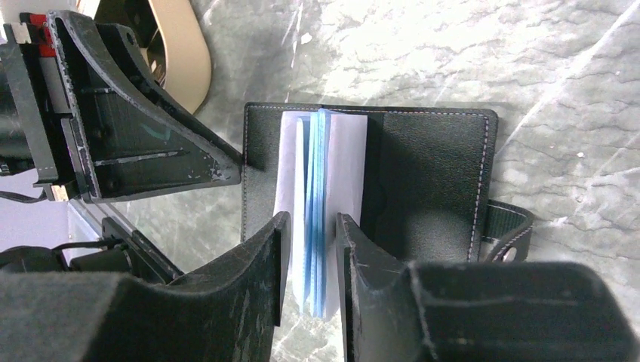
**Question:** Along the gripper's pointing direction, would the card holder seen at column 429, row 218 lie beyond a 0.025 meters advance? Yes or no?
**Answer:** No.

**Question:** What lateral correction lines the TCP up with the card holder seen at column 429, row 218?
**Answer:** My estimate is 0.059 meters to the right.

